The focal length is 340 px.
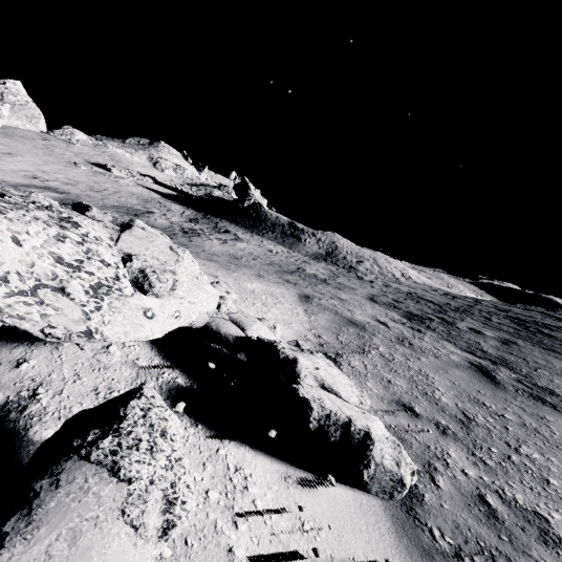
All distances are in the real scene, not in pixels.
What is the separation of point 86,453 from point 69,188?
89.2ft

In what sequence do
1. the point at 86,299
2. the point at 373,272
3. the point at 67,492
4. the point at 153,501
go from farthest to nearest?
the point at 373,272, the point at 86,299, the point at 153,501, the point at 67,492

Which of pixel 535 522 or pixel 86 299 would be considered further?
pixel 535 522

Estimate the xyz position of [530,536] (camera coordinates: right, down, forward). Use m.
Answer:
(1.98, 2.03, 2.59)

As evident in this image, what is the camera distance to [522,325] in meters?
12.2

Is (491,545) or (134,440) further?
(491,545)

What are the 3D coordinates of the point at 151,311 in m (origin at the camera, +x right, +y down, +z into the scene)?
(-1.05, 0.25, 2.74)

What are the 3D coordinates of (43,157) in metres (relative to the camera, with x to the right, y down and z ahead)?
(-20.47, -10.59, 29.46)

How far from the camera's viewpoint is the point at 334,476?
103 inches

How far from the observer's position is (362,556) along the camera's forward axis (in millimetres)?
2041

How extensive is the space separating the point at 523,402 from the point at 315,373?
403cm

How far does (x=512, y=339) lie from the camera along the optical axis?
9604 mm

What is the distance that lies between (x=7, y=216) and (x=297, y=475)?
2.60 m

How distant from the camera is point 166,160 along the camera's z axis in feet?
166

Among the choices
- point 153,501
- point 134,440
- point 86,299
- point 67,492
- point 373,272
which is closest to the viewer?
point 67,492

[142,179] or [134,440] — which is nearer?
[134,440]

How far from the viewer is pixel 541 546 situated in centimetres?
252

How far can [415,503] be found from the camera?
2.67 m

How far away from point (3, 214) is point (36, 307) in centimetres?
64

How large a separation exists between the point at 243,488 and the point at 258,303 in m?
4.15

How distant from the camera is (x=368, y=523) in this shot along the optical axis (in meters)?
2.32

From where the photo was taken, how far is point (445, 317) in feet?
36.7

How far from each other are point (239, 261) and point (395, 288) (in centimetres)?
924
